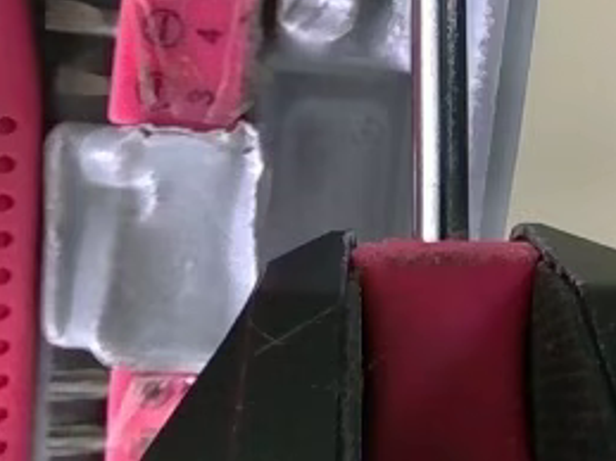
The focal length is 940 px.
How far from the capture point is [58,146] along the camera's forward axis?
116mm

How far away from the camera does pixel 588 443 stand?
6.9 centimetres

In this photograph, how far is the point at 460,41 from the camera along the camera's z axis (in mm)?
107

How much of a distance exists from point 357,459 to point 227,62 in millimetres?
62

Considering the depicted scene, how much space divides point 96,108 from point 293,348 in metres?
0.056

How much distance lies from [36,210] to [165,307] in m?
0.020

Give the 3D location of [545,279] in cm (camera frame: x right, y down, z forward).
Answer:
(2.1, 0.4, 8.3)

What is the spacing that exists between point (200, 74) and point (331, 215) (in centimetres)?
2.8

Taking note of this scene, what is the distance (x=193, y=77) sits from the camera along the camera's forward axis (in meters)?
0.115

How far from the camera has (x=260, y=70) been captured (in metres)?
0.119

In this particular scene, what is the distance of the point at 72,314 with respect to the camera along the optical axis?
119mm

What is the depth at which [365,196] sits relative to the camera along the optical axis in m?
0.133

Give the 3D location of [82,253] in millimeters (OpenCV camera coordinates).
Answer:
(-28, 3, 119)

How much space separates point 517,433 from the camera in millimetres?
84

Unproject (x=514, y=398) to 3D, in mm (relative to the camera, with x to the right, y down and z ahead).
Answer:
(19, 15, 84)

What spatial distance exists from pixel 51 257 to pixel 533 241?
6.1 cm

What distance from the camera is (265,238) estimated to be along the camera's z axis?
0.411ft
